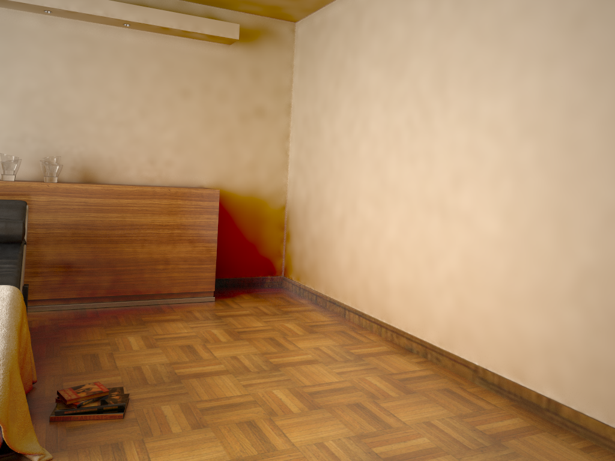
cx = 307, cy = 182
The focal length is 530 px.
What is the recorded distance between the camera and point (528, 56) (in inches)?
100.0

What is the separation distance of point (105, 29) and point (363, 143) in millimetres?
2260

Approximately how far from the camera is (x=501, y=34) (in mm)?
2698

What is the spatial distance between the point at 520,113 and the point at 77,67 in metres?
3.29

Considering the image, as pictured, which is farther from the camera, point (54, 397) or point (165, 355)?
point (165, 355)

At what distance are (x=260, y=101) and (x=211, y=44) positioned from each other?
0.65 meters

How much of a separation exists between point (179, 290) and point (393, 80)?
226 cm

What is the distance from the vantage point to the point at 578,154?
2.28m

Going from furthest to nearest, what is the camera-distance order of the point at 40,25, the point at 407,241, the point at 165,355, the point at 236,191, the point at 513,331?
the point at 236,191, the point at 40,25, the point at 407,241, the point at 165,355, the point at 513,331

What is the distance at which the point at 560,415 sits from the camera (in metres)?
2.30

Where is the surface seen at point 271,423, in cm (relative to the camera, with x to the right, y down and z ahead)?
(-15, 99, 218)

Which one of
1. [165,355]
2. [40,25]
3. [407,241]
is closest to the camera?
[165,355]

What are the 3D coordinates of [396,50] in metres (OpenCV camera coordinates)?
(0.59, -0.87, 3.51)

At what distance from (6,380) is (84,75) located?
295 centimetres

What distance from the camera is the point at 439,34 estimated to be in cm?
313

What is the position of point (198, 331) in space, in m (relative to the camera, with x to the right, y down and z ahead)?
(-0.70, 0.96, 3.41)

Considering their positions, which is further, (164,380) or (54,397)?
(164,380)

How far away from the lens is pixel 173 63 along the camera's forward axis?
4.48 m

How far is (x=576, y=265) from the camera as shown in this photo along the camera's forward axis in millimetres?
2265

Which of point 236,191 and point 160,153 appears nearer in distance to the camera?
point 160,153

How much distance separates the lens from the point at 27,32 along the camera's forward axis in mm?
3993

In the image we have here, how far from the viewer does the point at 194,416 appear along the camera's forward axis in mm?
2210

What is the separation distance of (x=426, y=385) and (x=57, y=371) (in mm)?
1839
